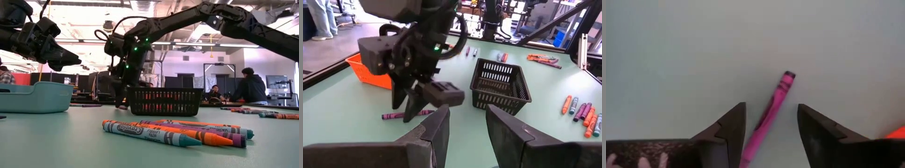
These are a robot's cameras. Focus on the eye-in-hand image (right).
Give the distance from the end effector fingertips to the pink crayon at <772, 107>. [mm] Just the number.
4
